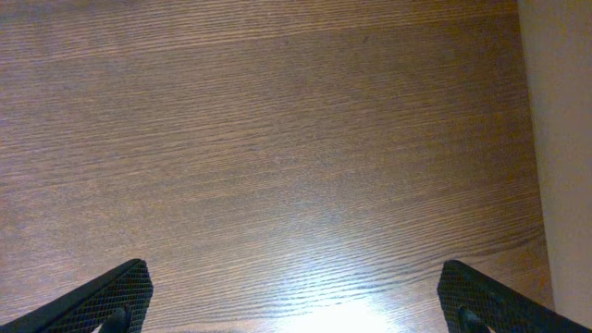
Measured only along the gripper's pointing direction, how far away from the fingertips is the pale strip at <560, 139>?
The gripper's remaining advance to be level with the pale strip at <560, 139> is 0.236 m.
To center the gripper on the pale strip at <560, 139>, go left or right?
With respect to the fingers, the pale strip at <560, 139> is located on the right.
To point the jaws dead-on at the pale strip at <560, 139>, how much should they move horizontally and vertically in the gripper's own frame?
To line the gripper up with the pale strip at <560, 139> in its own frame, it should move 0.289 m to the right and 0.037 m down.
